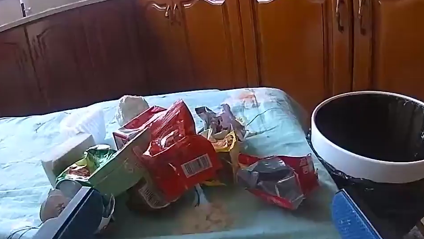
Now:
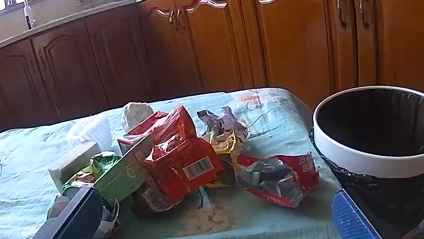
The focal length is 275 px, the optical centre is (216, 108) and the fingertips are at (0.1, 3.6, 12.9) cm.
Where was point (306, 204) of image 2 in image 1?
[305, 206]
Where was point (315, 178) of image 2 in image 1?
[314, 180]
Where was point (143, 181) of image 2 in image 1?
[140, 177]
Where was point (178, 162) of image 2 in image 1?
[176, 158]
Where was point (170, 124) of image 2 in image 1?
[169, 119]
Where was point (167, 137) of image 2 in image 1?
[165, 132]
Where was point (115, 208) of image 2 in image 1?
[110, 203]
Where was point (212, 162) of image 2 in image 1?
[211, 159]
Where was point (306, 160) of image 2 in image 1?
[307, 161]
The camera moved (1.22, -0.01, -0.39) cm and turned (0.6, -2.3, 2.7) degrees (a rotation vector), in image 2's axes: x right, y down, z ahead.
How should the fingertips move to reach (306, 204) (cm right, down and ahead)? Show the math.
Match in image 1: (305, 206)
Lens distortion: large, but it has little effect on this depth
Without the rotation = (305, 206) rotated by (-0.6, 2.3, -2.7) degrees = (322, 206)
Parallax in x = 322 − 306 = 16 px
Pixels from centre = 322 − 216 = 106 px
Depth = (focal length × move right − pixels from centre × move ahead) / parallax = (275 × 1.22 − 106 × (-0.39)) / 16 = (335.5 − (-41.34)) / 16 = 376.84 / 16 = 23.6 cm
Right of the camera ≈ 8.4 cm
Down from the camera ≈ 8.9 cm
From the fingertips = (right, down, depth) − fingertips = (8.4, 8.9, 23.6) − (0.1, 3.6, 12.9) = (8.3, 5.3, 10.7) cm
Would closing now pinch that exact spot? no
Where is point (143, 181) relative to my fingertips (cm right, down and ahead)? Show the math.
Match in image 1: (140, 177)
Lens distortion: small
Without the rotation = (140, 177) rotated by (-0.6, 2.3, -2.7) degrees = (155, 183)
Parallax in x = 155 − 143 = 12 px
Pixels from centre = 155 − 216 = -61 px
Depth = (focal length × move right − pixels from centre × move ahead) / parallax = (275 × 1.22 − (-61) × (-0.39)) / 12 = (335.5 − 23.79) / 12 = 311.71 / 12 = 26.0 cm
Right of the camera ≈ -7.3 cm
Down from the camera ≈ 7.2 cm
From the fingertips = (right, down, depth) − fingertips = (-7.3, 7.2, 26.0) − (0.1, 3.6, 12.9) = (-7.4, 3.6, 13.1) cm
Would closing now pinch that exact spot? no
